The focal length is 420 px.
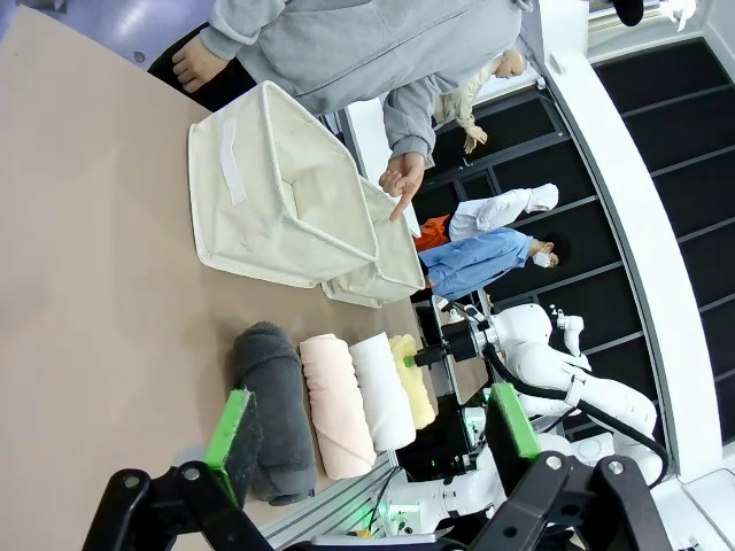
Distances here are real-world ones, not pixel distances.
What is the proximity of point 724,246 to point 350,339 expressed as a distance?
406.8cm

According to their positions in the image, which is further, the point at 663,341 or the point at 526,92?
the point at 526,92

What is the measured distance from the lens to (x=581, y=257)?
3.682 m

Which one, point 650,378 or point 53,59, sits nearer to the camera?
point 53,59

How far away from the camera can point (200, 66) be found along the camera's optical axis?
1.855 ft

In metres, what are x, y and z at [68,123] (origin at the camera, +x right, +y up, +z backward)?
(-0.310, 0.164, -0.331)

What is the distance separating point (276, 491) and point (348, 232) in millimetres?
450

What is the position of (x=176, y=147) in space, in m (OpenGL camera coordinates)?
(-0.252, 0.178, -0.492)

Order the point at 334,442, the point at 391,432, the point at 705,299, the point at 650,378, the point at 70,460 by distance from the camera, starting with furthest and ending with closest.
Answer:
the point at 650,378 → the point at 705,299 → the point at 391,432 → the point at 334,442 → the point at 70,460

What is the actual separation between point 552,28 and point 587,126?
3.359 feet

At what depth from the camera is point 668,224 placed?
10.344 feet

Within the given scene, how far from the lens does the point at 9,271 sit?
24.7 cm

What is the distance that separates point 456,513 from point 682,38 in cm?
489.0

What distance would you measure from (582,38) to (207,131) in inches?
164.07

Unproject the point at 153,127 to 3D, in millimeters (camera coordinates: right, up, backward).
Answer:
(-273, 196, -458)

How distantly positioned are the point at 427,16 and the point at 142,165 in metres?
0.545

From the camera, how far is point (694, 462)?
278.4 cm

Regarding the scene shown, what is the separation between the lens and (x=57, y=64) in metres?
0.320

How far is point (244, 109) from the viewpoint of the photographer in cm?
48.6

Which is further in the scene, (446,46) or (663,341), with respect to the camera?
(663,341)

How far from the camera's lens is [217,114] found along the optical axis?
509mm

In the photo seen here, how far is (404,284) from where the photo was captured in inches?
32.89

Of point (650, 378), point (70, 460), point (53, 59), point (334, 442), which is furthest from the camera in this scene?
point (650, 378)
